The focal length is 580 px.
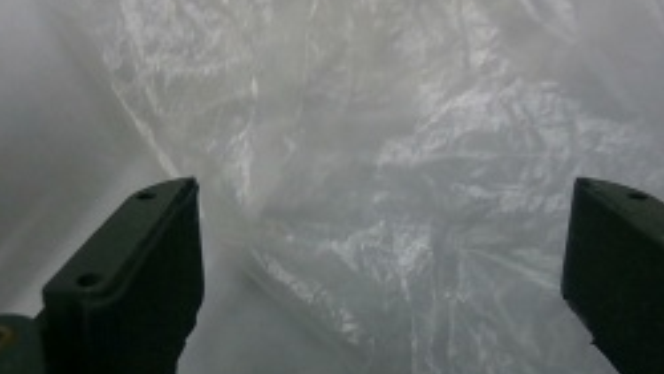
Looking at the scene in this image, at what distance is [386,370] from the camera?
113mm

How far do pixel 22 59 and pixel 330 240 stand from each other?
0.268 ft

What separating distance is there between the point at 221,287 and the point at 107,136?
0.042 metres

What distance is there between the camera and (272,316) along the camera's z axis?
0.117 m

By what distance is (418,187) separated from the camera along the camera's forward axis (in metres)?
0.118

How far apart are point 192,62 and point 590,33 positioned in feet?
0.279

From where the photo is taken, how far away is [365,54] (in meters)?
0.123

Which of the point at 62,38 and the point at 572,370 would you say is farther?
the point at 62,38

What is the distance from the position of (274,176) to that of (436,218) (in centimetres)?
3.5

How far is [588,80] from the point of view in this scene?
0.117m

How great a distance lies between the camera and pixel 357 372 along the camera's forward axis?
114 mm

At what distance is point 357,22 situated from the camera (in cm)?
12.4

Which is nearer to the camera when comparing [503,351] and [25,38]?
[503,351]

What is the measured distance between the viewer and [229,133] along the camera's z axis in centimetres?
12.4

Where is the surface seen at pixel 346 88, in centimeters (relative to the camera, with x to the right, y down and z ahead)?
(0.3, -2.1, 12.2)

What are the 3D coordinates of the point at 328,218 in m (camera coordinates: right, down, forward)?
(-0.001, 0.006, 0.119)

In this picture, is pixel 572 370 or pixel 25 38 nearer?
pixel 572 370

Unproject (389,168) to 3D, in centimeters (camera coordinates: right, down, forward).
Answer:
(1.2, -0.4, 11.9)

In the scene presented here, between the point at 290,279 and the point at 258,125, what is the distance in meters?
0.033

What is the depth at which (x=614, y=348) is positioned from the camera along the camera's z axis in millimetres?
84

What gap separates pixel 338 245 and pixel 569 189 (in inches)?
1.87
